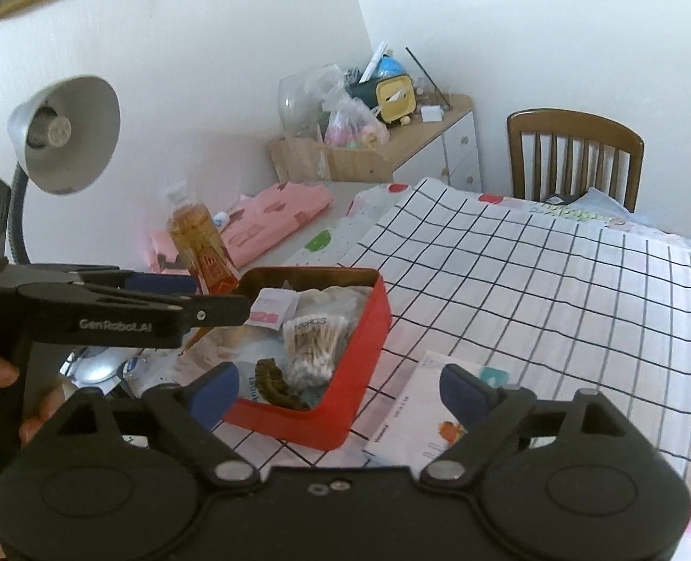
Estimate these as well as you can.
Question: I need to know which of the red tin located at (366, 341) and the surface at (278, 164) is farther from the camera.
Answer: surface at (278, 164)

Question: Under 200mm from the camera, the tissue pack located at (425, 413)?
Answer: No.

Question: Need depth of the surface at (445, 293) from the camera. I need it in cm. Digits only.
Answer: 42.1

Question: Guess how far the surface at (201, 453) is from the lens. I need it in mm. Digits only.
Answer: 59

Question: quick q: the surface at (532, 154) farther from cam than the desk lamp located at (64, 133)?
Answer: Yes.

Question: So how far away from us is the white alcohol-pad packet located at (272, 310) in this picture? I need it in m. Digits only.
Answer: 0.364

